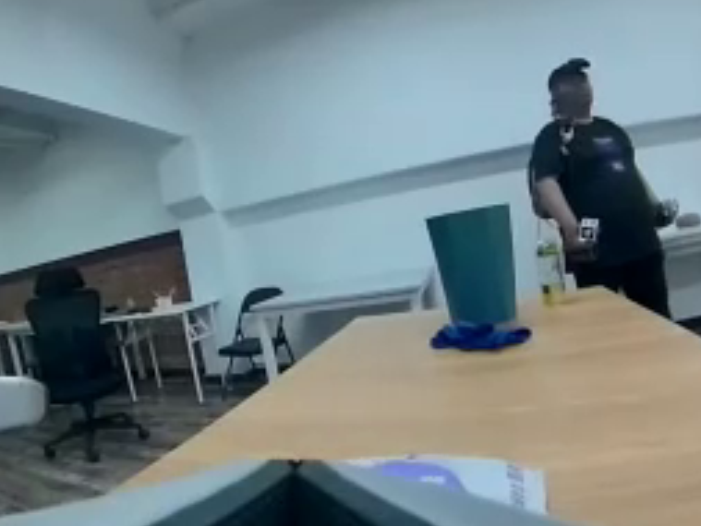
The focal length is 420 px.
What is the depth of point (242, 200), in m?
3.293
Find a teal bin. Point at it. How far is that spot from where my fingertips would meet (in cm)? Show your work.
Where the fingertips would meet: pixel (274, 446), depth ≈ 10.7 cm
Teal bin: pixel (475, 247), depth ≈ 91.9 cm
Forward = object depth - fingertip depth = 91.9 - 10.7 = 81.2 cm
Right of the fingertips ≈ 40.8 cm
Down from the fingertips ≈ -5.8 cm
Straight-line distance = √(forward² + right² + down²) = √(81.2² + 40.8² + (-5.8)²) = 91.1 cm
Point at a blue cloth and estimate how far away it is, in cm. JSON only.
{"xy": [464, 336], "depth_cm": 80.0}
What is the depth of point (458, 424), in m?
0.485
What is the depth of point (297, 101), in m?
3.082
